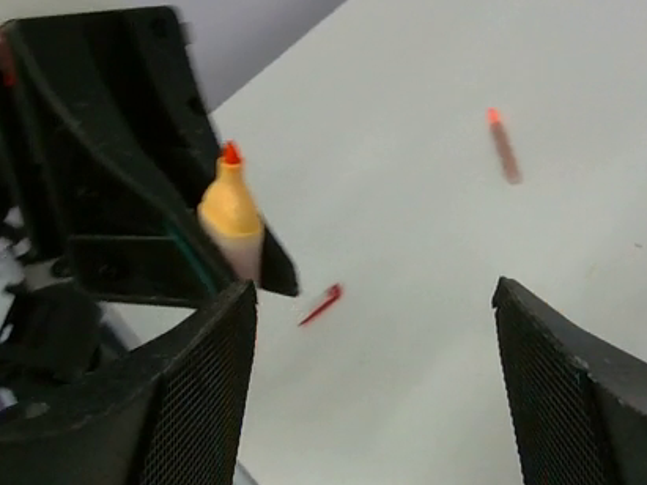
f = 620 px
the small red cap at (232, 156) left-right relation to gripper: Left.
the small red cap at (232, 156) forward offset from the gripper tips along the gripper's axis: 4.9 centimeters.
